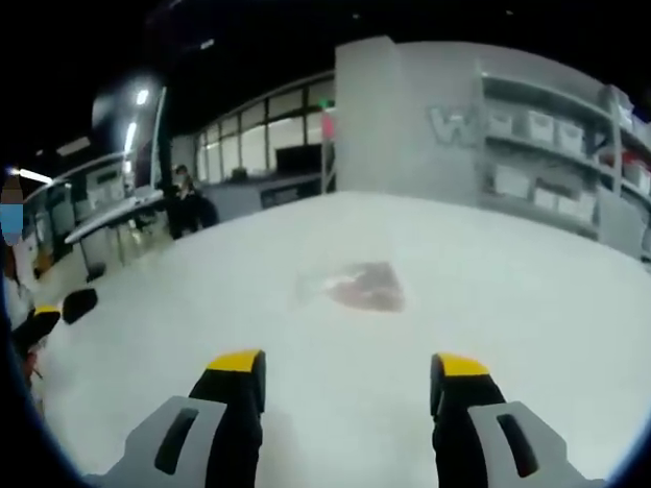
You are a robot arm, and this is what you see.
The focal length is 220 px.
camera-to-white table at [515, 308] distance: 0.6 ft
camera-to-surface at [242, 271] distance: 1.1 ft
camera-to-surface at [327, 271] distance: 1.0 ft
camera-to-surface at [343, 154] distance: 8.5 ft
